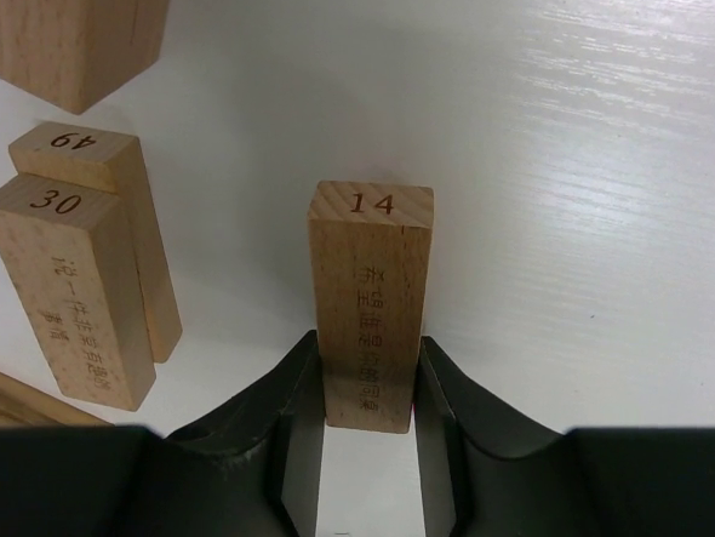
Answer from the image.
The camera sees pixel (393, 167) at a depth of 11.5 cm.
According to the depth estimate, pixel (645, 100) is 9.5 cm from the camera.
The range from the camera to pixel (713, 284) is 12.1 cm.
